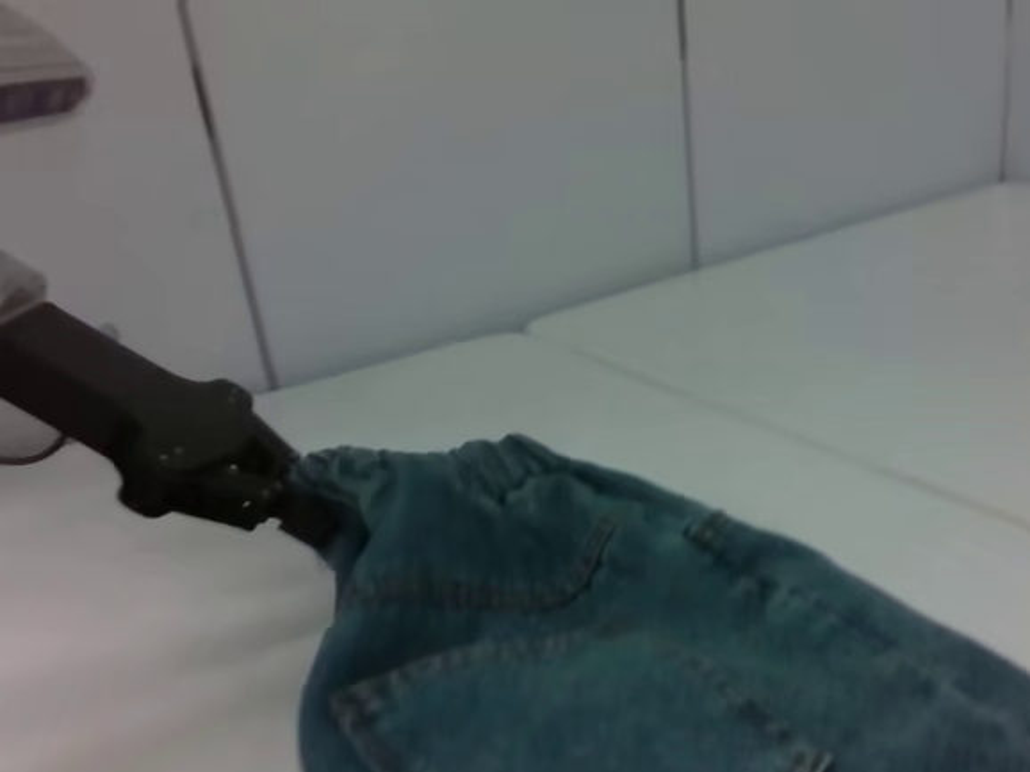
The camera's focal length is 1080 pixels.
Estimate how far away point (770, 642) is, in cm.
40.6
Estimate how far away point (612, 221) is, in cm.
90.3
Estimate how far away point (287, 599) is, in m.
0.500
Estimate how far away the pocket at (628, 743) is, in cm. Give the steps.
Real size ≈ 15.7 cm
Endpoints: (351, 743), (804, 743)
Size in pixels = 804 − 351 = 453 px
Depth = focal length × real size ÷ size in pixels = 1080 × 15.7 ÷ 453 = 37.4 cm
